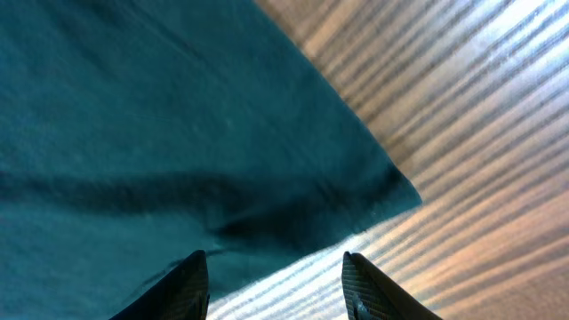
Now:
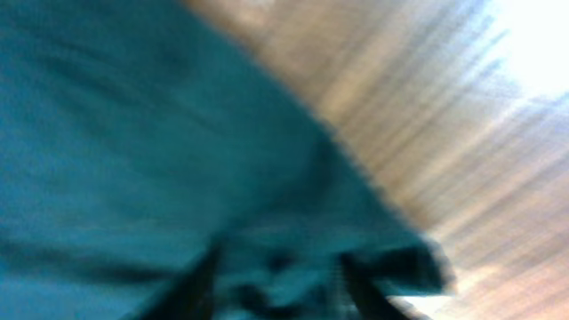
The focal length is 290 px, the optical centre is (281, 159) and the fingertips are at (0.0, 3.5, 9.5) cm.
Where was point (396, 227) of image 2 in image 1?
[377, 153]
